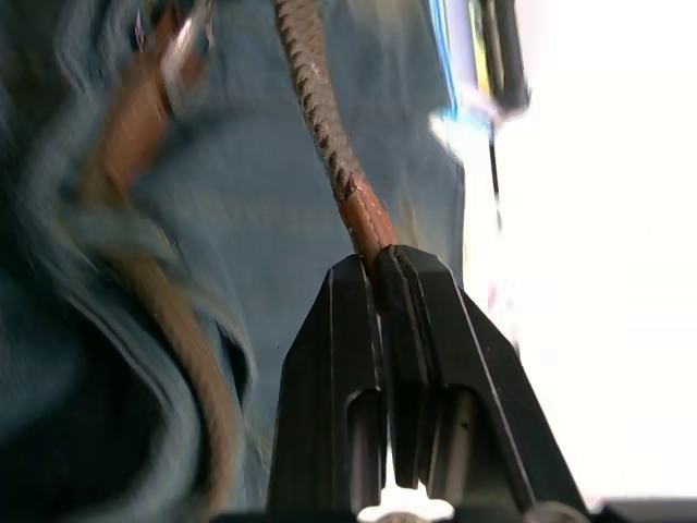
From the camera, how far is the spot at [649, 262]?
Roughly 22.6 in.
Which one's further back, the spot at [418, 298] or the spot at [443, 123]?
The spot at [443, 123].
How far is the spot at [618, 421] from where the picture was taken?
Roughly 23.5 in.
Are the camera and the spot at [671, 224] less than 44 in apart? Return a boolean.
True
